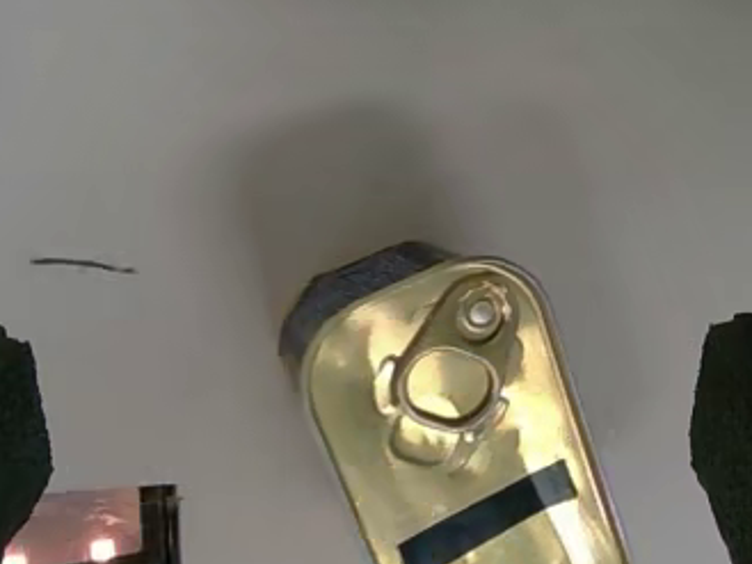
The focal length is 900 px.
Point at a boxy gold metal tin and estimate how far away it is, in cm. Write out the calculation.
Location: (440, 396)
Opposite edges: (361, 526), (583, 431)
Size in the image = sqrt((583 - 361)^2 + (526 - 431)^2) = 241 px
Physical size: about 4.8 cm
Depth = focal length * physical size / size in the image = 900 * 4.8 / 241 = 17.9 cm
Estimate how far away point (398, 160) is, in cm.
21.6
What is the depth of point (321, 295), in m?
0.20
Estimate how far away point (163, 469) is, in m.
0.21
